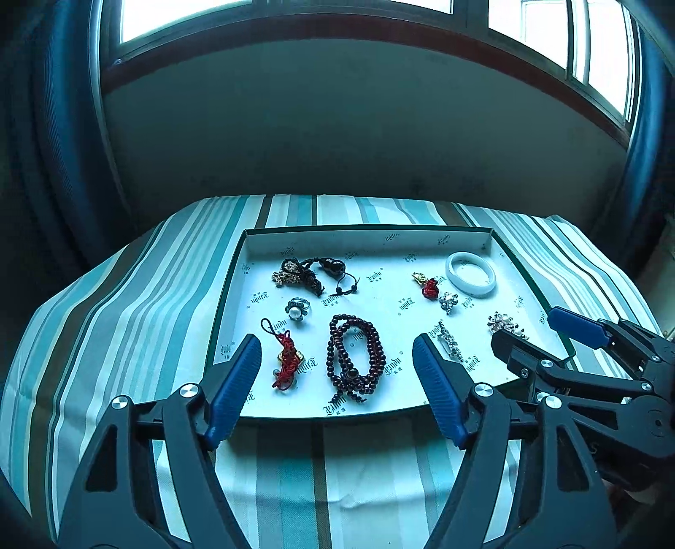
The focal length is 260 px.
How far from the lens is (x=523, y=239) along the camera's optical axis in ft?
1.297

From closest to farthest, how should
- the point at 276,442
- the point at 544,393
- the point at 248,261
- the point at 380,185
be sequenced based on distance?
1. the point at 544,393
2. the point at 276,442
3. the point at 248,261
4. the point at 380,185

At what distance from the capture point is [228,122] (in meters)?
0.529

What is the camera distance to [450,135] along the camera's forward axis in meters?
0.578

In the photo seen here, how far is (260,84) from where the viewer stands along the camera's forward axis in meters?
0.474

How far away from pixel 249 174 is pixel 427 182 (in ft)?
1.613

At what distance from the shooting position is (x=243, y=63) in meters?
0.429

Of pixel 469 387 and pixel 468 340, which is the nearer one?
pixel 469 387

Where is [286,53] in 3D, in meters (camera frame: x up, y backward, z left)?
(0.503, -0.427, 0.116)

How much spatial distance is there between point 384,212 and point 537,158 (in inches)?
26.56

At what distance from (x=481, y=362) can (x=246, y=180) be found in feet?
2.203

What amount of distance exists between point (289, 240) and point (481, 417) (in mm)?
270

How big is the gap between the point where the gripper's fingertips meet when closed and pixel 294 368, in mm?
81

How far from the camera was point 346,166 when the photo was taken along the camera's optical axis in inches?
25.16

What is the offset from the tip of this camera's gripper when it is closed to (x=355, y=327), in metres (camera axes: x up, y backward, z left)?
(-0.015, -0.105, -0.017)

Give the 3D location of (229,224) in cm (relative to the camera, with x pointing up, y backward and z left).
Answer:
(8.0, -39.2, 17.6)

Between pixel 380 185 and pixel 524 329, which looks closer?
pixel 524 329

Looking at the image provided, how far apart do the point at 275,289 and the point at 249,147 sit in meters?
0.488

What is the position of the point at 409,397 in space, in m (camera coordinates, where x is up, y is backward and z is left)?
(-0.099, -0.186, -0.058)

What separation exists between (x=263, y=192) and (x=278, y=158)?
11.0 centimetres

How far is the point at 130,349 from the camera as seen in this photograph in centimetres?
19.7

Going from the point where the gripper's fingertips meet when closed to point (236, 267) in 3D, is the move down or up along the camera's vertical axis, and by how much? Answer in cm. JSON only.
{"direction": "up", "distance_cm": 4.1}

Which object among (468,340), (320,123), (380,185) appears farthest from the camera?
(380,185)

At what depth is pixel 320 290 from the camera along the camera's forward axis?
26.4 cm

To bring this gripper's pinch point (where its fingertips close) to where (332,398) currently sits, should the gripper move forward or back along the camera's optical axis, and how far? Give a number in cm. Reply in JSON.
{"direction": "forward", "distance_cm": 5.1}

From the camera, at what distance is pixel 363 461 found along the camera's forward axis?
0.149 meters
